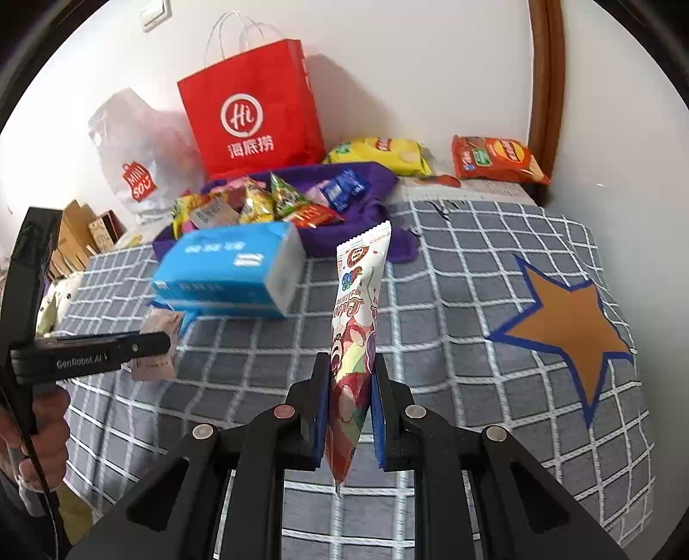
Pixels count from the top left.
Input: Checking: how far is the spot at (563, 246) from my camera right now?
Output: Close to 269 millimetres.
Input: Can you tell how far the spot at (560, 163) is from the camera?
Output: Maybe 367 millimetres.
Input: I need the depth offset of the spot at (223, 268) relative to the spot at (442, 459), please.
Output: Roughly 163 millimetres.
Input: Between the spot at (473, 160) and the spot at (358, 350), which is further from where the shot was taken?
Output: I'd go with the spot at (473, 160).
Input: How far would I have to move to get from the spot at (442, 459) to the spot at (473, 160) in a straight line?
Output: 484 millimetres or so.
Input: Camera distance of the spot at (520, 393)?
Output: Depth: 161 millimetres.
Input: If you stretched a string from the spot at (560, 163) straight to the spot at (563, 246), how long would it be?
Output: 270 millimetres
